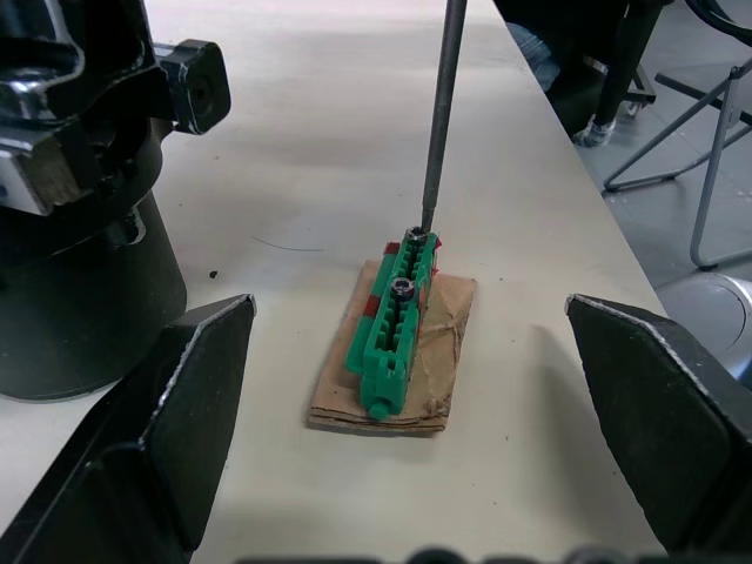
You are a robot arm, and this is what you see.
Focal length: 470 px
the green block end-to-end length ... 43 millimeters.
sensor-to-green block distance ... 96 millimeters.
